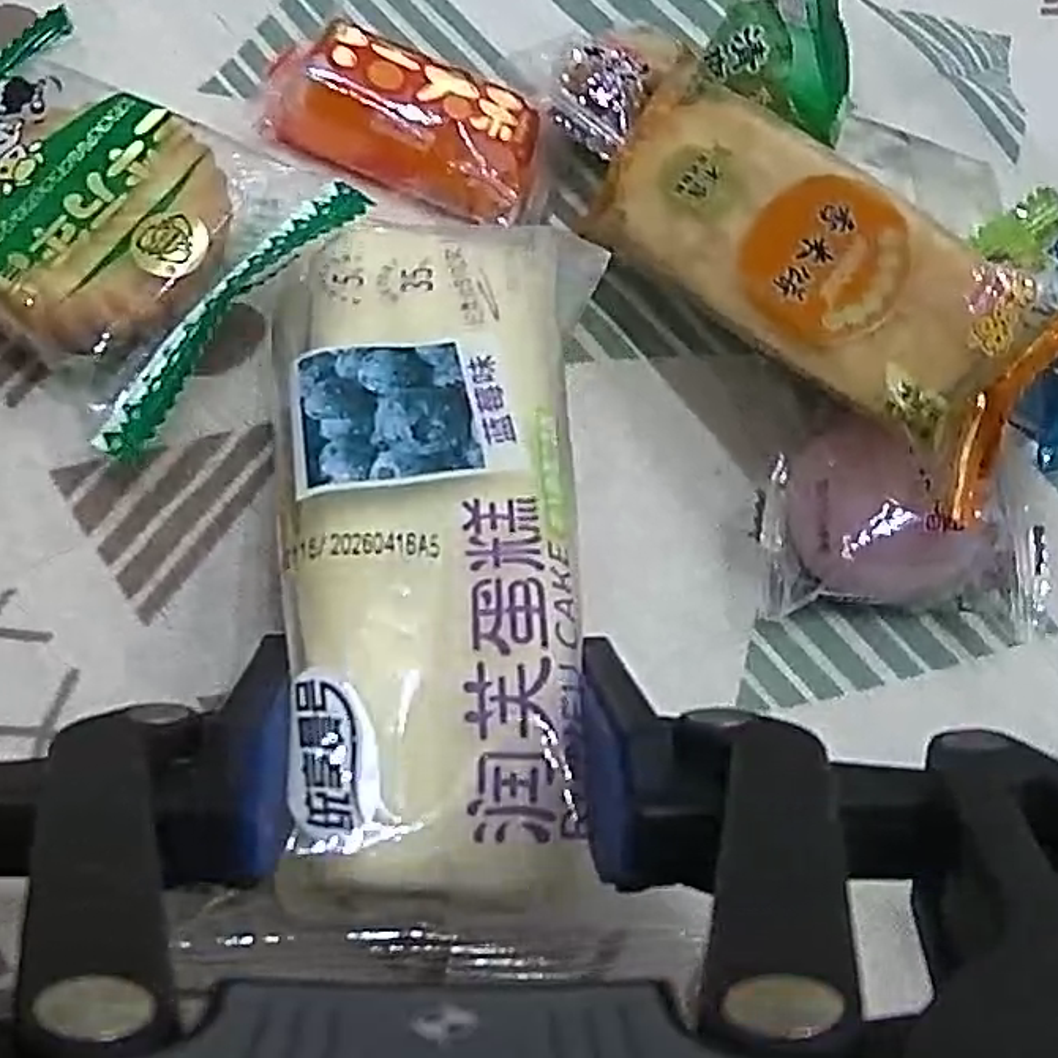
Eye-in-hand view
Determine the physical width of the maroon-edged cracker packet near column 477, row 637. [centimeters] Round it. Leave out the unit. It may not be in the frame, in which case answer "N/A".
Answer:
N/A
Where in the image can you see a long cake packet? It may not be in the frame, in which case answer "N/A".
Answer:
column 425, row 532
